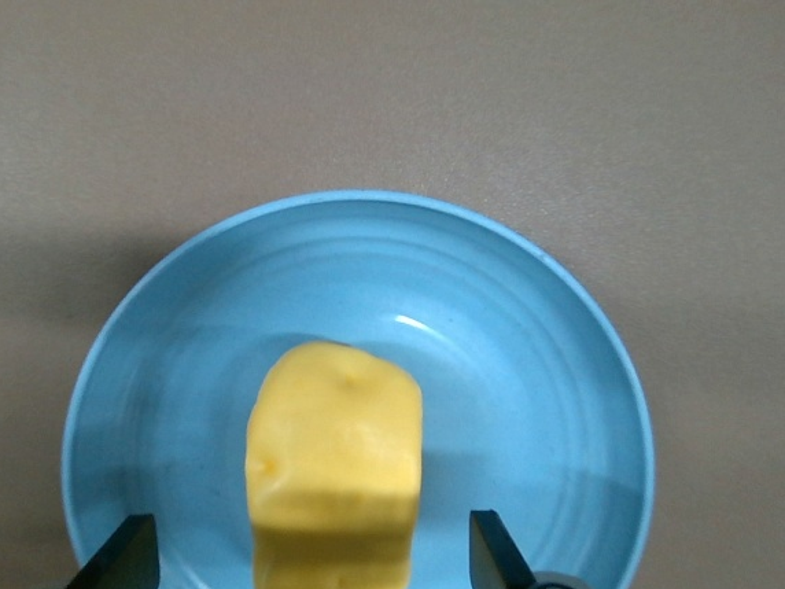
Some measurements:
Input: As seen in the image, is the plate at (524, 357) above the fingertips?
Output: Yes.
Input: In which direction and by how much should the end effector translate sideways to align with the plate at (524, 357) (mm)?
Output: Right 71 millimeters.
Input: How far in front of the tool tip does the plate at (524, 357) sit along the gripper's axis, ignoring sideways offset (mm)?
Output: Around 22 millimeters.
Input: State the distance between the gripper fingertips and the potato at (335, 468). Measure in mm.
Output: Around 31 millimeters.
